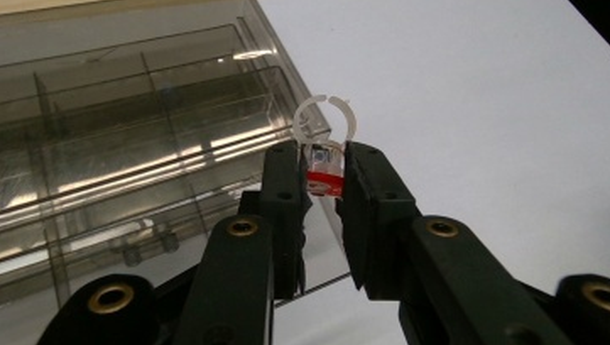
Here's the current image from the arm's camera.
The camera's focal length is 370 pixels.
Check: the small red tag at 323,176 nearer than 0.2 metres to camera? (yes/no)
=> Yes.
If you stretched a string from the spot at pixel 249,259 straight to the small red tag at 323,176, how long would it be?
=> Looks like 0.039 metres.
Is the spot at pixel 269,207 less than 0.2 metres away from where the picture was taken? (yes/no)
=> Yes.
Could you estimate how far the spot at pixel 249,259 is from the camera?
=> About 0.066 metres from the camera.
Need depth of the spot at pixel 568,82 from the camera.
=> The depth is 0.434 metres.
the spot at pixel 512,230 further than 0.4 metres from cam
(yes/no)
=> No.
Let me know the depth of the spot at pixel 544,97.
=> Depth: 0.414 metres.
